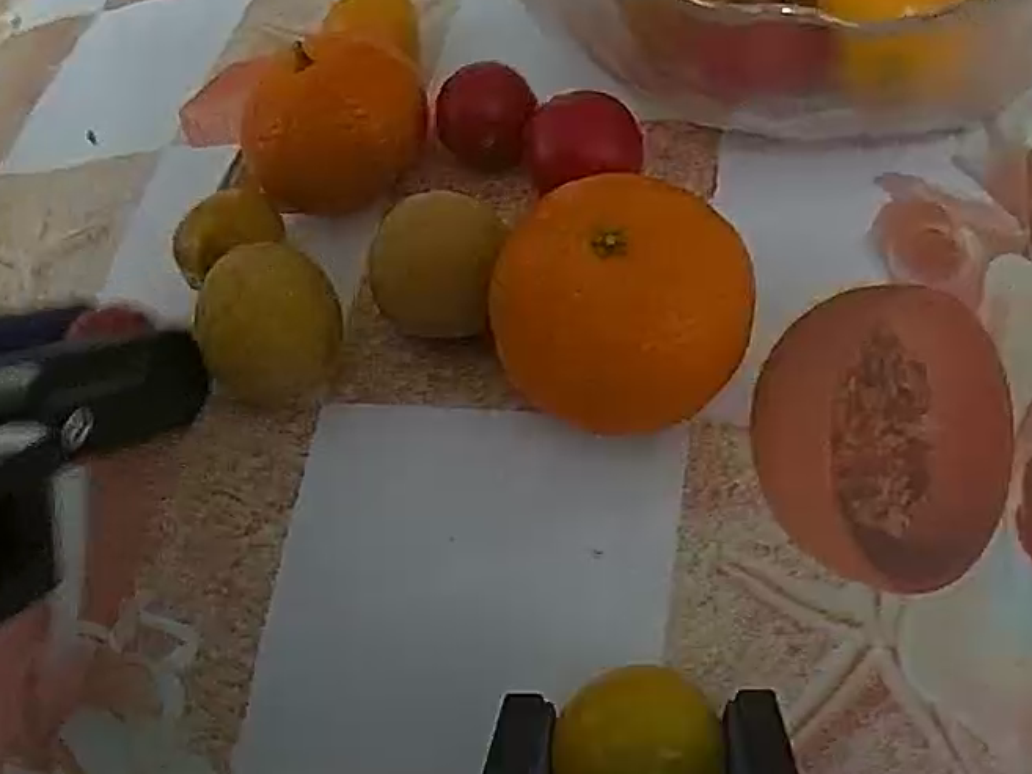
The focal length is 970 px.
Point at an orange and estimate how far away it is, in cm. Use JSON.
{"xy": [618, 286], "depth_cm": 12.6}
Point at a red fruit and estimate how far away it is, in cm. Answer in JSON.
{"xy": [486, 109], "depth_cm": 16.3}
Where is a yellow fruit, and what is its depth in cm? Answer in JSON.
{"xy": [635, 740], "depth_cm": 10.8}
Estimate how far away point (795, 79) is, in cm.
13.8
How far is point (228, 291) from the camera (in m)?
0.146
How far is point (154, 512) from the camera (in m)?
0.156
